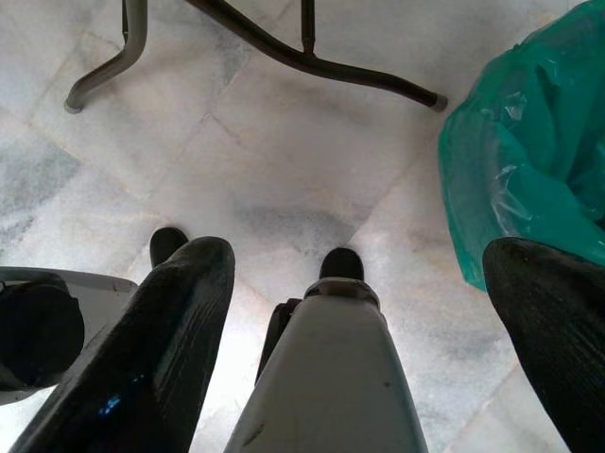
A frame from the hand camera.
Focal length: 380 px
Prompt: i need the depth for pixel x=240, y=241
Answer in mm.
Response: 630

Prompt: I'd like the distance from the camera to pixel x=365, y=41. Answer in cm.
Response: 60.2

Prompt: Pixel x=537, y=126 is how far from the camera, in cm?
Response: 33.0

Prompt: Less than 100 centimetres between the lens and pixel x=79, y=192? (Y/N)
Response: Y

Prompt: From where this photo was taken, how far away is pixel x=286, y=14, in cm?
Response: 61.0

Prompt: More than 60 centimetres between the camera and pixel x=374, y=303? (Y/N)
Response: N

